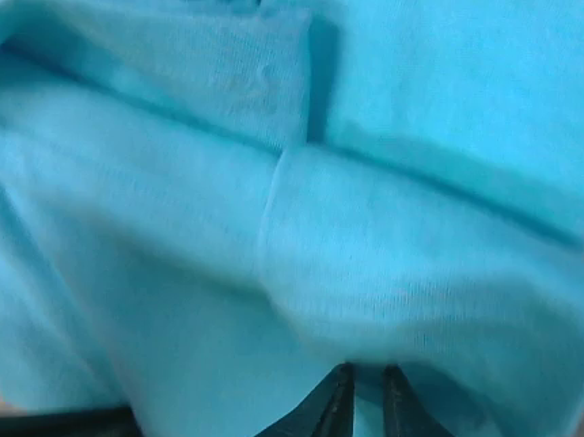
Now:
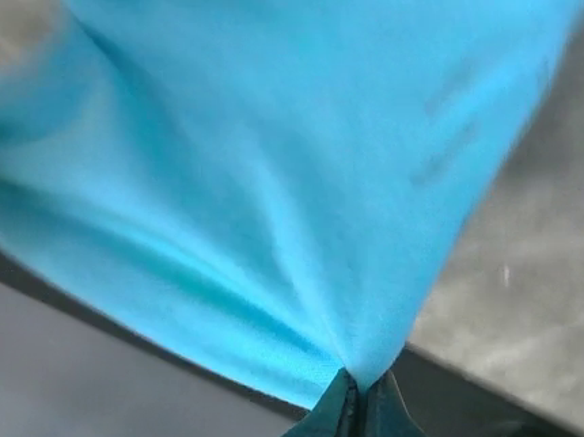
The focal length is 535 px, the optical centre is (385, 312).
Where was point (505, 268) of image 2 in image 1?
out of view
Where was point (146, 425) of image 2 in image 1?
out of view
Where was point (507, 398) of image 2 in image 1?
out of view
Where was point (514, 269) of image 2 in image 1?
out of view
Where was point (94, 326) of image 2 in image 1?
out of view
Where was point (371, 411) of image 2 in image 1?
on the gripper
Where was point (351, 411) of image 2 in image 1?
on the gripper
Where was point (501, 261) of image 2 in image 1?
out of view
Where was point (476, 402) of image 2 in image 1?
out of view
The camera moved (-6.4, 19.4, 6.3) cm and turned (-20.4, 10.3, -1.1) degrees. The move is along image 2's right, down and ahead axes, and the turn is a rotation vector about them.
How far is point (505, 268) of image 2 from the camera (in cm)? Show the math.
In image 1: out of view, so can't triangulate
Depth ≈ 26.6 cm
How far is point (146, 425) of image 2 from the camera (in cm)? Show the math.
In image 1: out of view, so can't triangulate
Depth ≈ 45.0 cm
